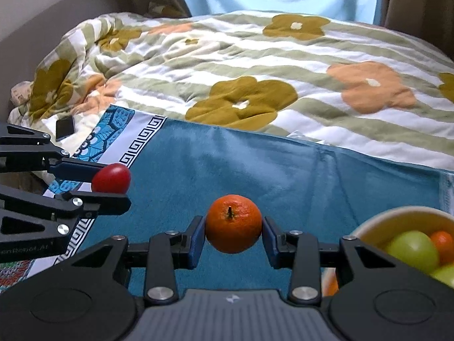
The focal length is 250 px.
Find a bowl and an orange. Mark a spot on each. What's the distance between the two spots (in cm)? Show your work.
Bowl: pixel (403, 216), depth ≈ 18.0 cm
Orange: pixel (233, 223), depth ≈ 12.5 cm
Offset across the image ≈ 15.6 cm
Depth offset = 18.0 - 12.5 = 5.5 cm
Straight-line distance = √(offset across the image² + depth offset²) = √(15.6² + 5.5²) = 16.5 cm
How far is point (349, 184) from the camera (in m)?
0.246
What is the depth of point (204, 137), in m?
0.324
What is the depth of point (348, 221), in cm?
22.1
